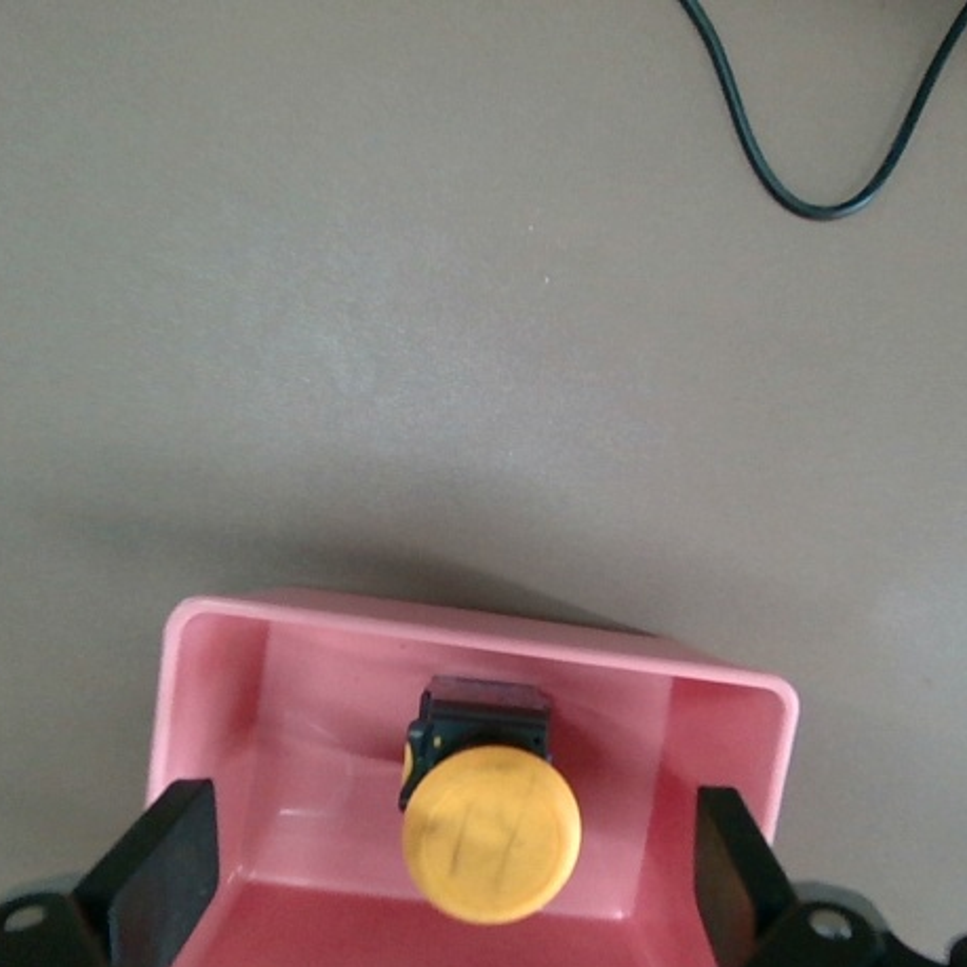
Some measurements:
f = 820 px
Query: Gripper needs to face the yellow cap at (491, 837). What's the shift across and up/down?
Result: Right by 0.5 centimeters, then down by 1.1 centimeters
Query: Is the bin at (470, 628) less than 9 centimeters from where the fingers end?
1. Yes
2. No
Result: 1
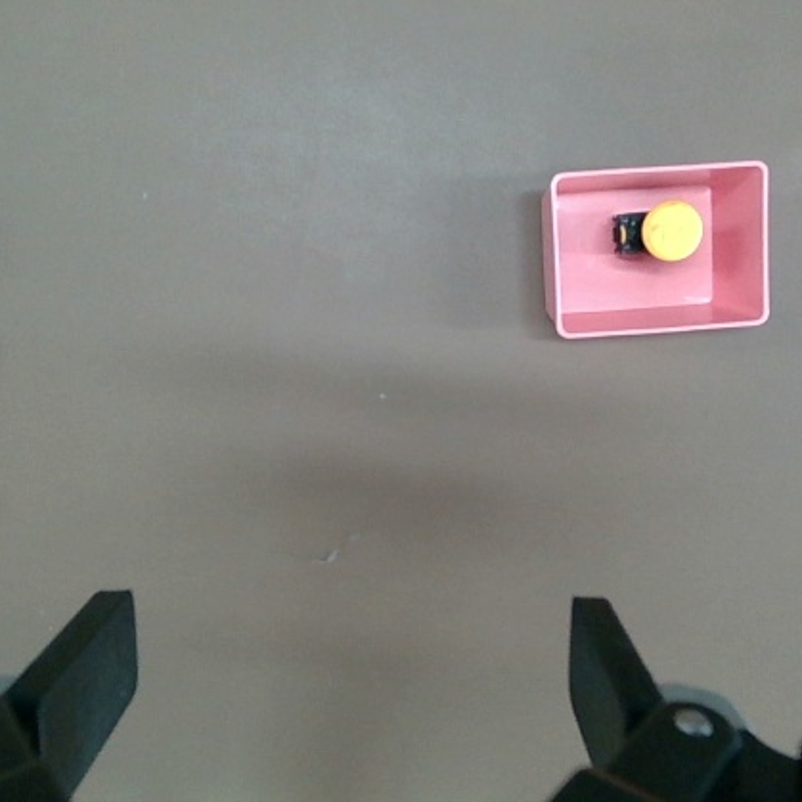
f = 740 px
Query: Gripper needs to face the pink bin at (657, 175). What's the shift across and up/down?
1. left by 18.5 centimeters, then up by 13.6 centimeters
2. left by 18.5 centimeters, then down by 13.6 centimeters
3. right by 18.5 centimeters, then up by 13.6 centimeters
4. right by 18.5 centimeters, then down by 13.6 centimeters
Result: 3
